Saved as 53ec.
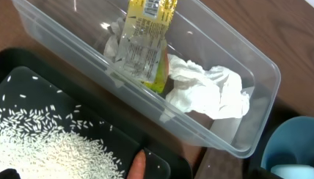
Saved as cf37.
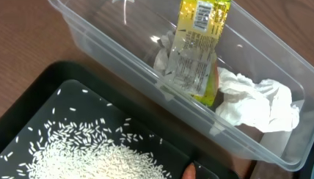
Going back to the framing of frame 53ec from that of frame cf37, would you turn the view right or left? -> right
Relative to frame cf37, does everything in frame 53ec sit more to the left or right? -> left
